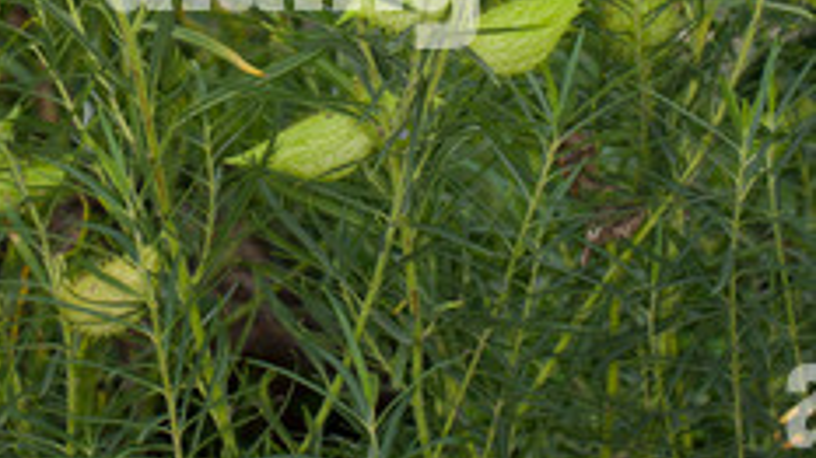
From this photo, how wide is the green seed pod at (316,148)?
0.023 m
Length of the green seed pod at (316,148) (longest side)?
0.056 m
